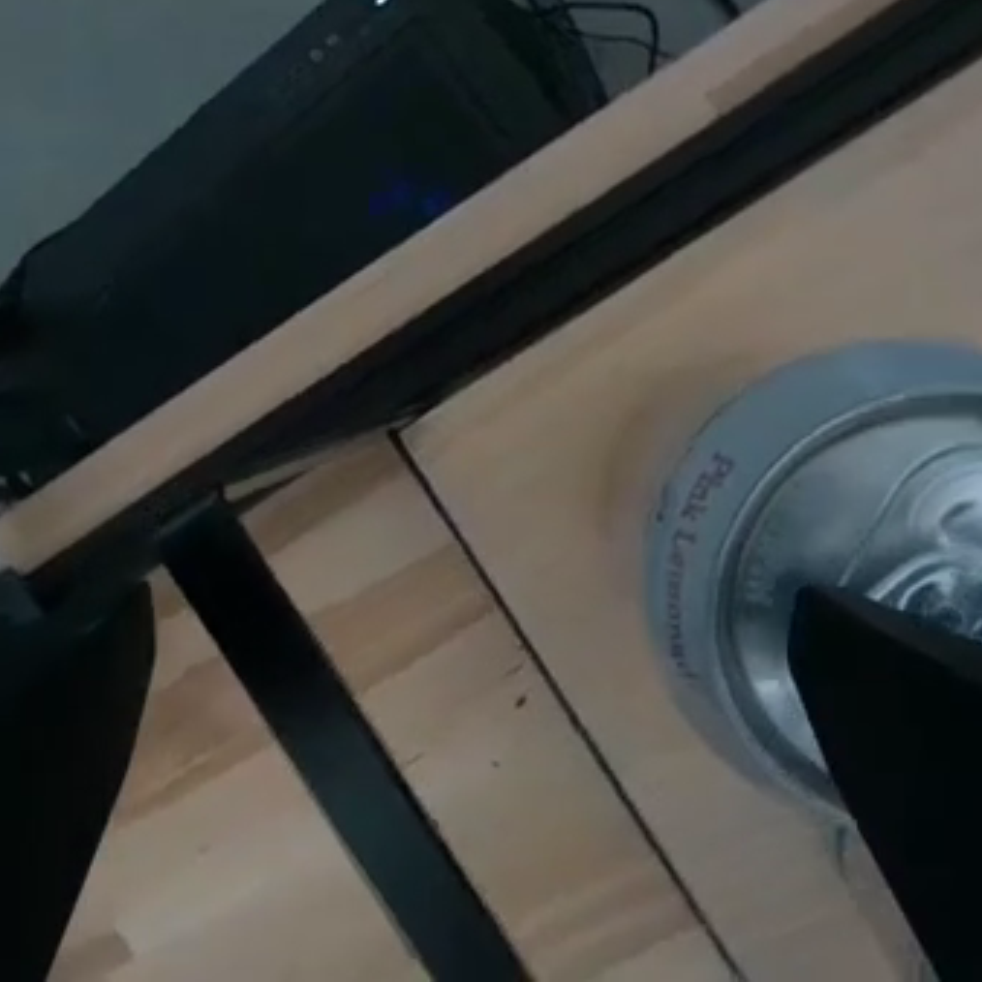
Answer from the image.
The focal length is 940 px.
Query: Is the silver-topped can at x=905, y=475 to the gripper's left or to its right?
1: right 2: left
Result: 1
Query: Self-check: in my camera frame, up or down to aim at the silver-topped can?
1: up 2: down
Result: 1
